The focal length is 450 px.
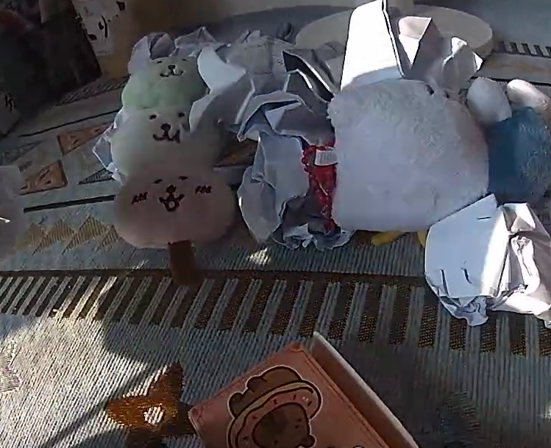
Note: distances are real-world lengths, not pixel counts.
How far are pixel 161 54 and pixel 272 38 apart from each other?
196mm

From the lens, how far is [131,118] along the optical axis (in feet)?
0.70

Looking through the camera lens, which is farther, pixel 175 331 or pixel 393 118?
pixel 175 331

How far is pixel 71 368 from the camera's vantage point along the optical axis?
0.17 meters

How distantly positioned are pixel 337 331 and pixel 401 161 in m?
0.06

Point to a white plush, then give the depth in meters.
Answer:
[413,156], 0.124 meters

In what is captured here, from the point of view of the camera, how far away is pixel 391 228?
0.15 meters

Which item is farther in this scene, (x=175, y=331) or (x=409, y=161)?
(x=175, y=331)

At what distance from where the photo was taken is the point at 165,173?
0.645 ft

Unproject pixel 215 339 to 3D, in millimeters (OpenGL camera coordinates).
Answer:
(-22, -42, -163)

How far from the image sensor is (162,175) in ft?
0.64

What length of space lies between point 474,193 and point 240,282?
97 millimetres

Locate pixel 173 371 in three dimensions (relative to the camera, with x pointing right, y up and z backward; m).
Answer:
(-0.038, -0.052, -0.156)

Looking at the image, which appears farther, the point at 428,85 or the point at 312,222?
the point at 312,222

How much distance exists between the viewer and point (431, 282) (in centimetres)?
13.2

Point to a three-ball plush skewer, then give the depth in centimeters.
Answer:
(168, 156), 20.3 centimeters

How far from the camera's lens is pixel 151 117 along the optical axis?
20.8cm

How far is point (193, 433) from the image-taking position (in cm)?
13.5

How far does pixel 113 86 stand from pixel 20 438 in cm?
38.3
